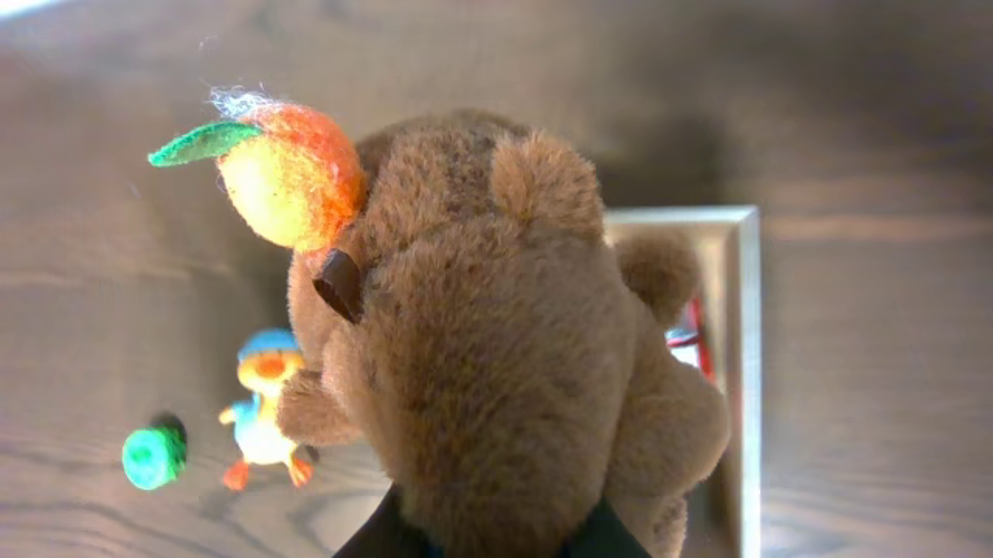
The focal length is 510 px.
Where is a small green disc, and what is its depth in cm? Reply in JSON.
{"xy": [152, 456], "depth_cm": 46.1}
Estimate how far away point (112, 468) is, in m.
0.509
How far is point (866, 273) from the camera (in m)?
0.319
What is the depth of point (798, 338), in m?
0.328
